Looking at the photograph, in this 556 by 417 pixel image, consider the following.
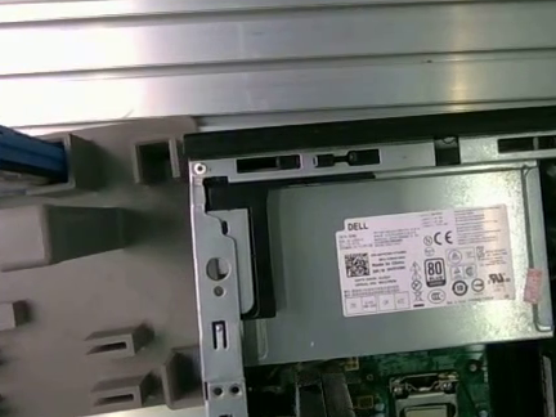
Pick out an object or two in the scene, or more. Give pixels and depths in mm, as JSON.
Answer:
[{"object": "grey power box", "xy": [394, 264], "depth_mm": 223}]

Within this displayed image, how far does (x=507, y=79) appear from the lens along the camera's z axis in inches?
14.96

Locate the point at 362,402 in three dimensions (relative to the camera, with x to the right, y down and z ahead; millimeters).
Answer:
(59, 136, 358)

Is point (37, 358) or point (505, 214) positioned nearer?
point (505, 214)

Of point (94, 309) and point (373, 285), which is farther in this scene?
point (94, 309)

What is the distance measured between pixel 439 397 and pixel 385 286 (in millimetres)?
180

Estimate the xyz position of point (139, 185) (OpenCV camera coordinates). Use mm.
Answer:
(-101, -17, 374)

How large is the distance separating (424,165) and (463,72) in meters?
0.203

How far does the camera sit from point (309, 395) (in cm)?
14.3

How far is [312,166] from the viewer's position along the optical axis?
0.700 feet

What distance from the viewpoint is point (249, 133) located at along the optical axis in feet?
0.697

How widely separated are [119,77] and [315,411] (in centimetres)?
31.8

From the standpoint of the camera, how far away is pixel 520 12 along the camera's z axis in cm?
38.0

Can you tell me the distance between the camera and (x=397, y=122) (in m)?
0.212

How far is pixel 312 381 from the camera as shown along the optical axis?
15.4 cm

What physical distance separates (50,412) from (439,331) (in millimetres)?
295

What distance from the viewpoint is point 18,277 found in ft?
1.224

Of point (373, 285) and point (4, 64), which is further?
point (4, 64)
